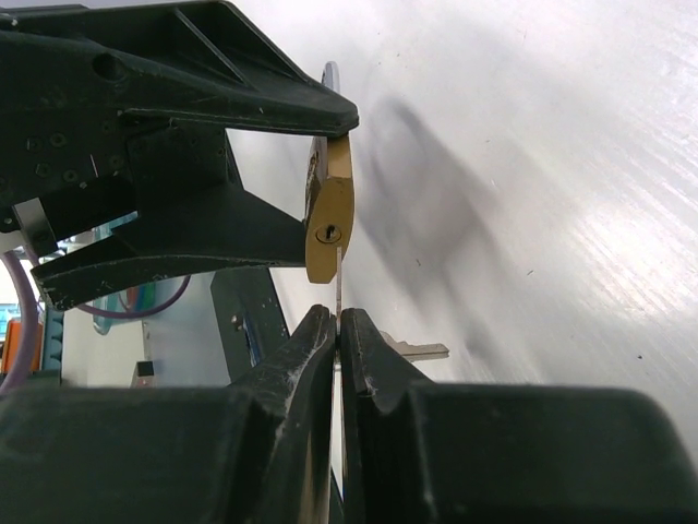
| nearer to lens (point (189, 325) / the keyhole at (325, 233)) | keyhole at (325, 233) |
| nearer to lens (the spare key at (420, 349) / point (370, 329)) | point (370, 329) |
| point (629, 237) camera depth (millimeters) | 138 |
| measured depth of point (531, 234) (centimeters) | 17 |
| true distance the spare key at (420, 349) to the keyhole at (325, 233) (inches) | 3 |
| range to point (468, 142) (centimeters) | 19 |
